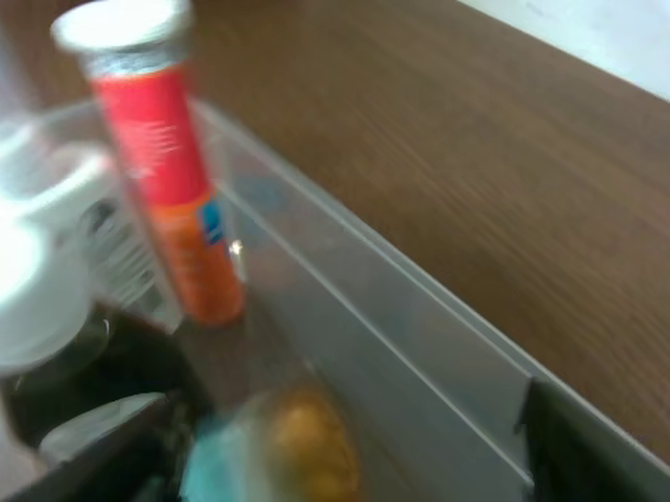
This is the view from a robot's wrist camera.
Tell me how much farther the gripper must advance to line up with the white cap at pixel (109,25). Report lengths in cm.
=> 8.1 cm
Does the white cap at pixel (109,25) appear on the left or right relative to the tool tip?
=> left
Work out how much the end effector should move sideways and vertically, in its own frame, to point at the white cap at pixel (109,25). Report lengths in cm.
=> 7.1 cm left; 7.6 cm up
